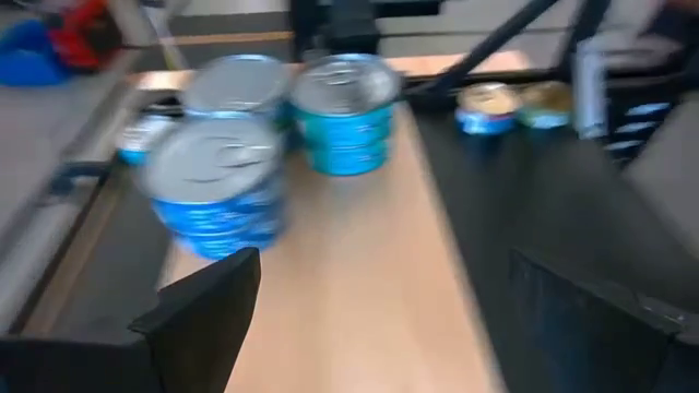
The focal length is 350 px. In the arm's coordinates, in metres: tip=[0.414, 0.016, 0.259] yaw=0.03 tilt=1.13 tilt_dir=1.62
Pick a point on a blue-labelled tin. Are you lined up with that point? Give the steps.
Blue-labelled tin: at (345, 88)
Going straight down, the gripper lands at: (379, 380)
Error right in the picture ~ -0.018 m
Error up in the picture ~ 0.183 m
Picture right, in the arm's axes = (cos(yaw), sin(yaw)) = (cos(0.03), sin(0.03)) = (1.000, 0.030)
Picture up, in the arm's axes = (-sin(yaw), cos(yaw)) = (-0.030, 1.000)
Move = error right * picture right + error up * picture up = -0.018 * (1.000, 0.030) + 0.183 * (-0.030, 1.000) = (-0.023, 0.182) m
New position = tip + move = (0.414, 0.016) + (-0.023, 0.182) = (0.391, 0.198) m
Distance to move = sqrt((-0.023)**2 + 0.182**2) = 0.183 m
Lined up (within 0.02 m)? 0.183 >= 0.02, so no
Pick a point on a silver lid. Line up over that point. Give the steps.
Silver lid: at (214, 158)
Going straight down, the gripper lands at: (379, 380)
Error right in the picture ~ -0.099 m
Error up in the picture ~ 0.110 m
Picture right, in the arm's axes = (cos(yaw), sin(yaw)) = (cos(0.03), sin(0.03)) = (1.000, 0.030)
Picture up, in the arm's axes = (-sin(yaw), cos(yaw)) = (-0.030, 1.000)
Move = error right * picture right + error up * picture up = -0.099 * (1.000, 0.030) + 0.110 * (-0.030, 1.000) = (-0.102, 0.107) m
New position = tip + move = (0.414, 0.016) + (-0.102, 0.107) = (0.312, 0.123) m
Distance to move = sqrt((-0.102)**2 + 0.107**2) = 0.148 m
Lined up before moving (within 0.02 m)? 0.148 >= 0.02, so no
